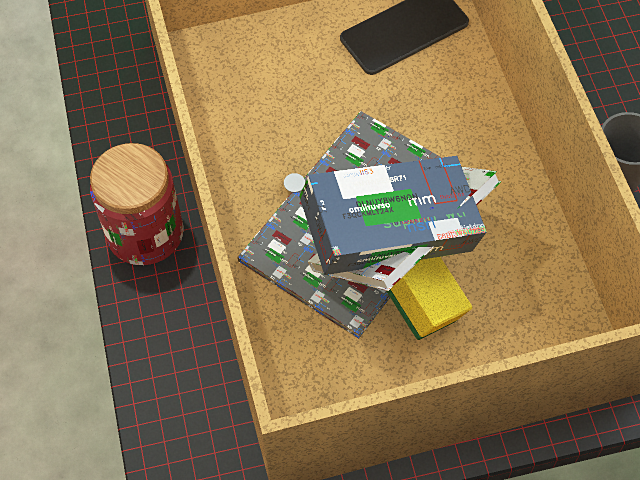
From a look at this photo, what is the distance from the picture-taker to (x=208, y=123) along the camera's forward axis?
4.605 feet

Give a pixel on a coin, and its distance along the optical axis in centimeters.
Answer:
(294, 182), 134.7 centimeters

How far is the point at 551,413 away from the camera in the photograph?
3.987 ft

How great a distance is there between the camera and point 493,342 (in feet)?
4.150

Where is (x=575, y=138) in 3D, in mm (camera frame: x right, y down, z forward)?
(263, -105, 1243)

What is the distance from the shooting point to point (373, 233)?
116.6 cm

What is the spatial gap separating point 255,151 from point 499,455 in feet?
1.452

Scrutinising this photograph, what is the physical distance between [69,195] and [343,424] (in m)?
1.384

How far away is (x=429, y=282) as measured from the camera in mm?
1239

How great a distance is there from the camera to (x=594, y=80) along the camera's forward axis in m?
1.429

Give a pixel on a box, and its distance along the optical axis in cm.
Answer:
(390,213), 118.2 cm

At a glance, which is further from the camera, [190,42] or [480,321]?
[190,42]

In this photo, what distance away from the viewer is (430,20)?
146.2cm

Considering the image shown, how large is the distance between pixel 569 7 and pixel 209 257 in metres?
0.549

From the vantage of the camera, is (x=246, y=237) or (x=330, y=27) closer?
(x=246, y=237)

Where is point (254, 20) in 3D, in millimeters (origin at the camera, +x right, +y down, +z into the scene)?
(-80, -269, 1476)

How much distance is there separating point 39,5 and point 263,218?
1423mm

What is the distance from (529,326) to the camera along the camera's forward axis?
127.3 centimetres

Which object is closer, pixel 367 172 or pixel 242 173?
pixel 367 172
